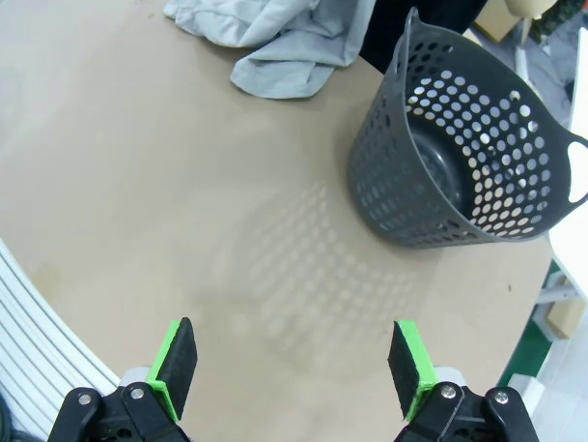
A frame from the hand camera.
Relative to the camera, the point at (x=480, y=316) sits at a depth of 46.6 cm.
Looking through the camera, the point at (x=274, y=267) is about 42.4 cm away.
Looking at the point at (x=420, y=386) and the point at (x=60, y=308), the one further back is the point at (x=60, y=308).
